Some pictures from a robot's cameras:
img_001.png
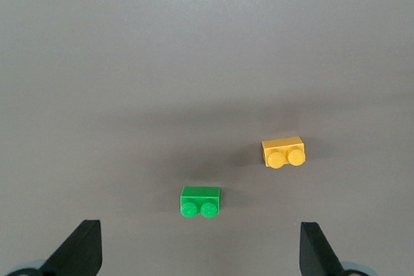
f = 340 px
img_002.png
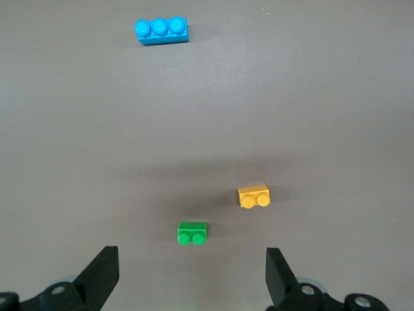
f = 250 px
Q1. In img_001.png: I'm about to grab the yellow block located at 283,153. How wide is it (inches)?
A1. 1.7

